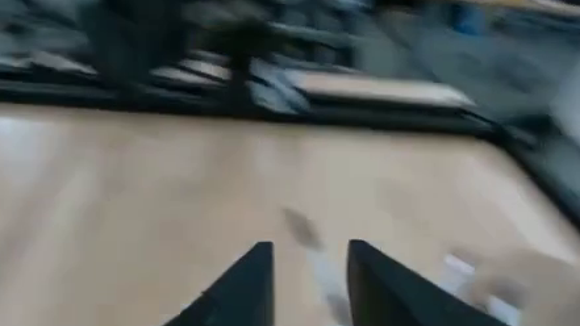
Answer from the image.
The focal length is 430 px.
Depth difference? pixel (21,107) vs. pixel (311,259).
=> ~129 mm
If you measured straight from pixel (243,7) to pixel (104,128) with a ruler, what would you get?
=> ~254 mm
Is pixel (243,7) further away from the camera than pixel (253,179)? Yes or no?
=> No
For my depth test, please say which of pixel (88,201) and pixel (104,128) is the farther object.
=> Pixel (104,128)
